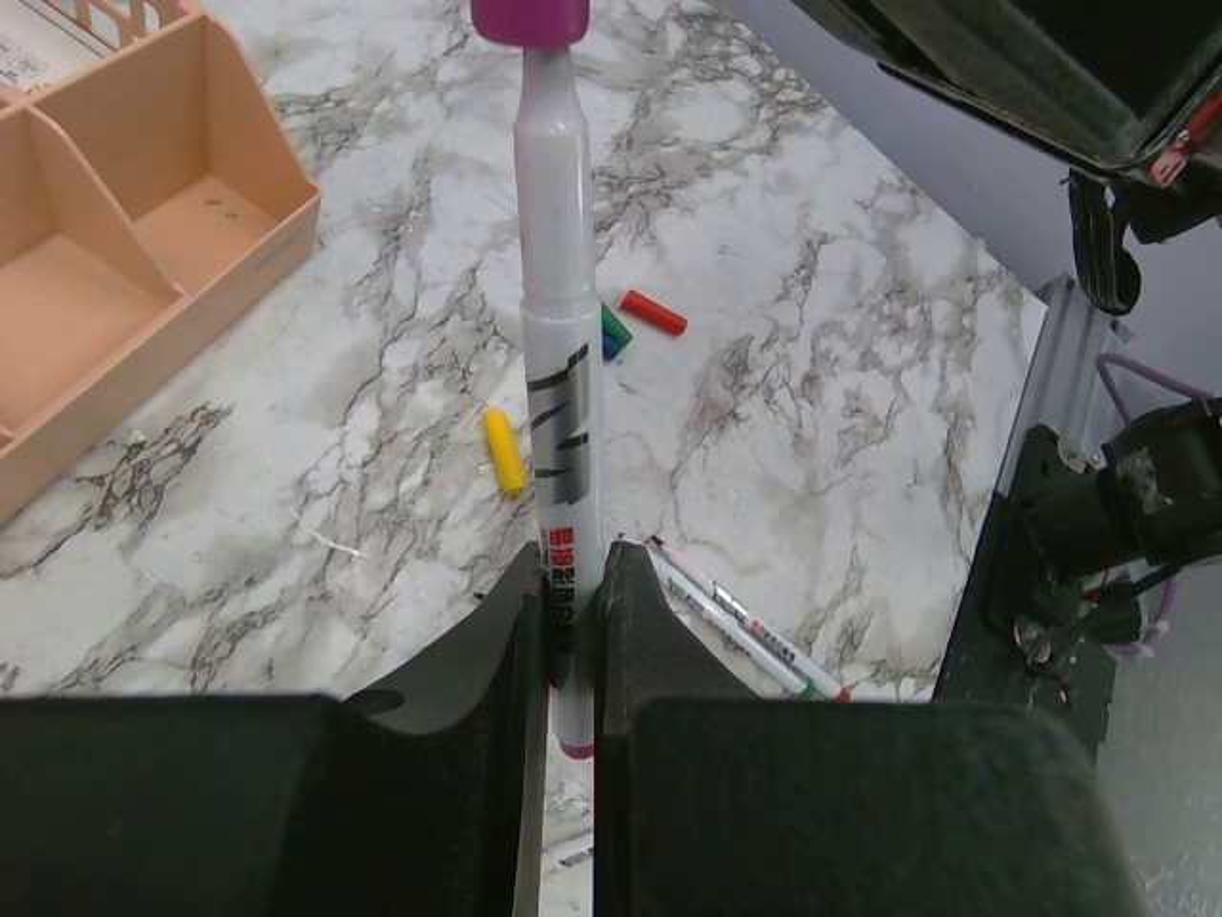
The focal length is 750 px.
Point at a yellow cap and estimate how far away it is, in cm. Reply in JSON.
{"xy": [503, 440], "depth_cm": 36.2}
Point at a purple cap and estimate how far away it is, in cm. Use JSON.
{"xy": [527, 29], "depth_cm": 6.8}
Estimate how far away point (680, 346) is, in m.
0.453
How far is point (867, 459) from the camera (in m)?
0.486
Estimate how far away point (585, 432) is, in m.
0.099
